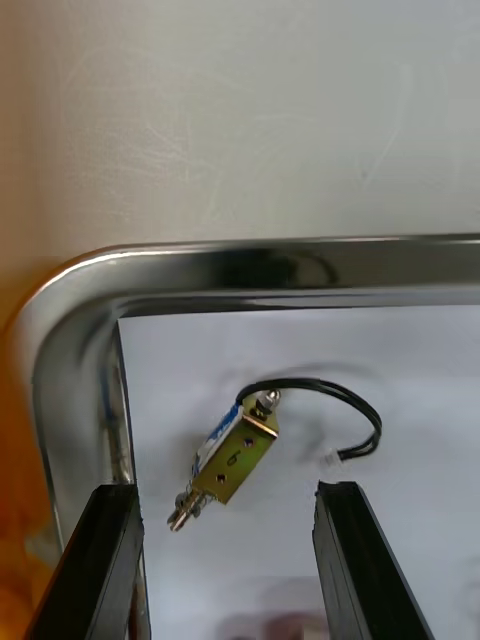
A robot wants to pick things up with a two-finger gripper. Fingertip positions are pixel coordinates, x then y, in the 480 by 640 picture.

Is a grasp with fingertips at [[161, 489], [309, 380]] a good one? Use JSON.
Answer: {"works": false, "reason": "blocked"}

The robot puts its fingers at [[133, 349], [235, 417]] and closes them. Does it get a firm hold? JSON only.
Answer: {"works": false, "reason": "finger_hits_object"}

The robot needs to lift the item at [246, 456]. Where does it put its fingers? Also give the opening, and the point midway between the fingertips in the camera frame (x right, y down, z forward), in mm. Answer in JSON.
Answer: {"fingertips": [[192, 398], [287, 452]], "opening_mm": 37, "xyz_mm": [3, 38, 129]}

